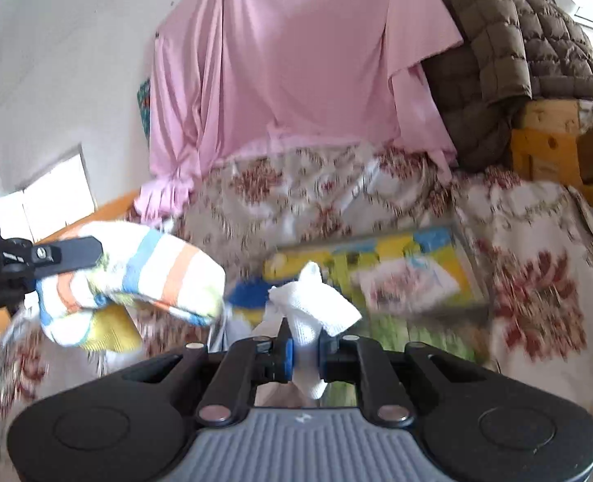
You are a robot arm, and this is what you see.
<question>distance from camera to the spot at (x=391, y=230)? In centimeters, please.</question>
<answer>55.3 centimeters</answer>
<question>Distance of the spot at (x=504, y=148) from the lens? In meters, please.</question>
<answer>0.585 meters</answer>
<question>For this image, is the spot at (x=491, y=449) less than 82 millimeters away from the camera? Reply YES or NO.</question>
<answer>YES</answer>
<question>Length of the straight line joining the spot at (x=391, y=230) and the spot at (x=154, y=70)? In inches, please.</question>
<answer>48.0 inches</answer>
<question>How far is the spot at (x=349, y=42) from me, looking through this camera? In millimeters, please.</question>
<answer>920 millimeters</answer>
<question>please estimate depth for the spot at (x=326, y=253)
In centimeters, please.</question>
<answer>58.0 centimeters</answer>
